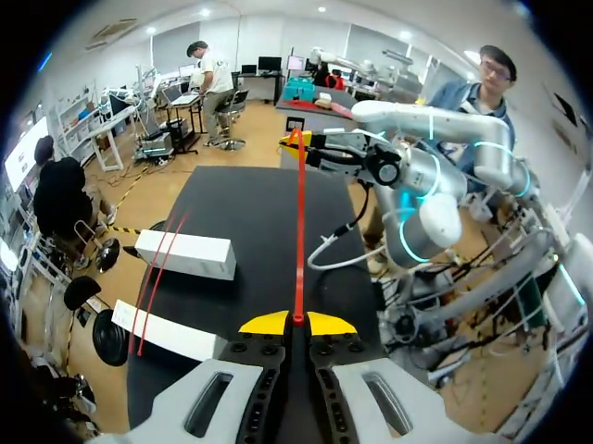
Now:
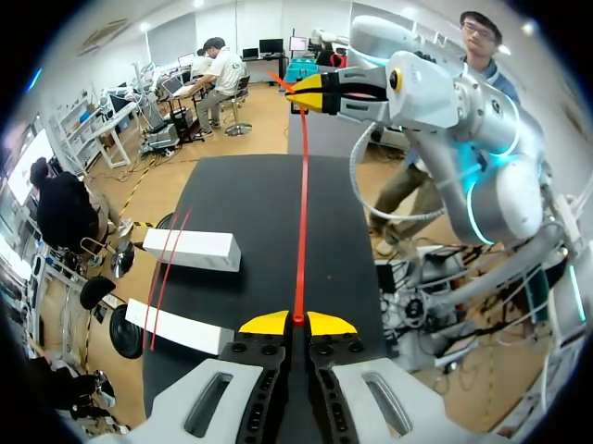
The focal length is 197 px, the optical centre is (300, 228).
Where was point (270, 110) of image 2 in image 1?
[264, 128]
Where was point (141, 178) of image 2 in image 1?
[132, 184]
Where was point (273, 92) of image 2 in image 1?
[269, 109]
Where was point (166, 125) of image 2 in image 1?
[161, 133]
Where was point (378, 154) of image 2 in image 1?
hidden
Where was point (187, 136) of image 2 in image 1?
[181, 147]
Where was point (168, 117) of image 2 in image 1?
[164, 125]
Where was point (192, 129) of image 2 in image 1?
[186, 140]
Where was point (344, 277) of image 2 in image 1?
[340, 287]
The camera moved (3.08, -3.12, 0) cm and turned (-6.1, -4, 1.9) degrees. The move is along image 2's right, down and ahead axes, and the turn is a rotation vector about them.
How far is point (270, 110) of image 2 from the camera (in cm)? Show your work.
In image 1: (264, 128)
Lens distortion: too large to triangulate
Estimated depth: about 275.5 cm
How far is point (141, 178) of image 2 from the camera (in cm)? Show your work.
In image 1: (132, 184)
Lens distortion: too large to triangulate
Estimated depth: about 182.0 cm
